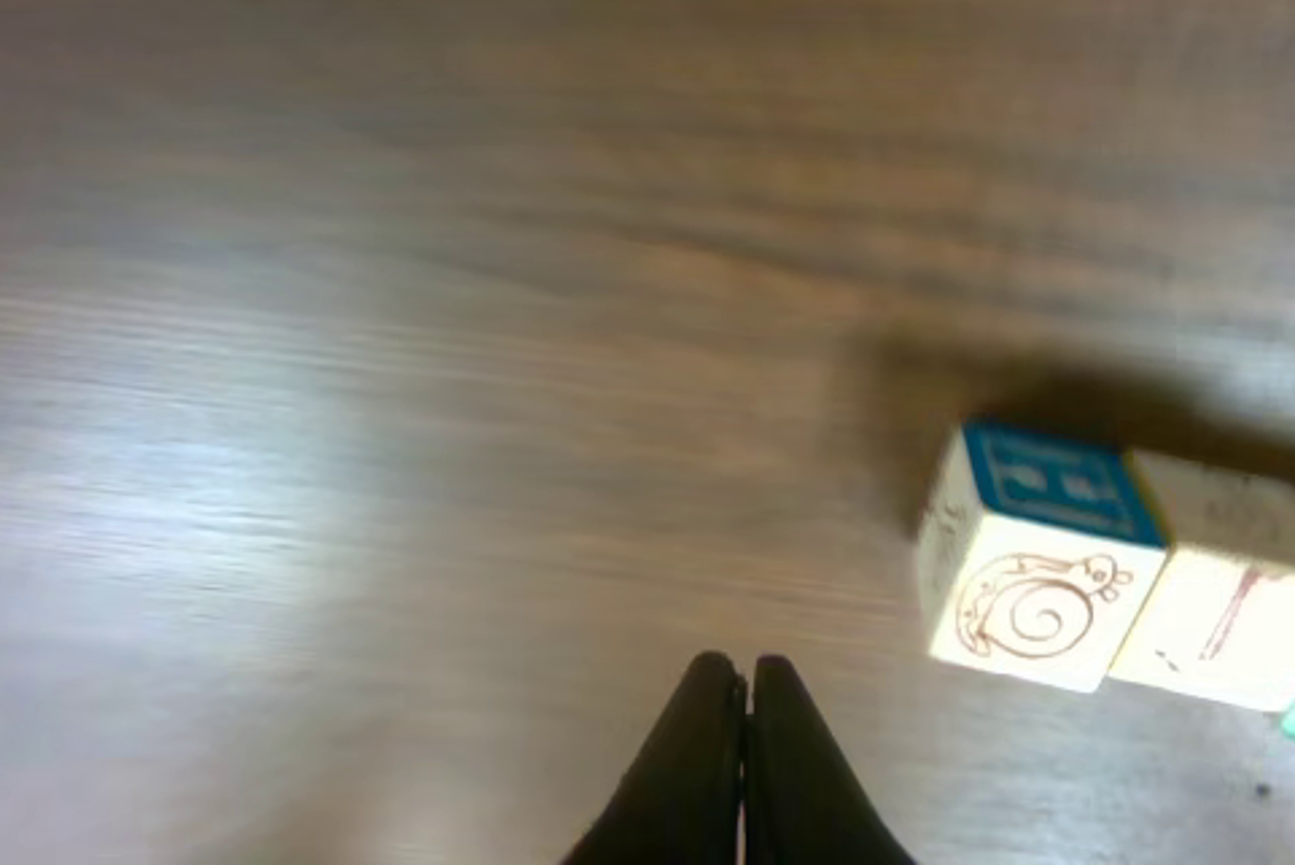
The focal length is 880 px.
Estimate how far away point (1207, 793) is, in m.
0.19
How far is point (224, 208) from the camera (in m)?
0.16
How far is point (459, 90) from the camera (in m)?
0.14
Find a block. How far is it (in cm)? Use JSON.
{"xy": [1043, 545], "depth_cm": 13.2}
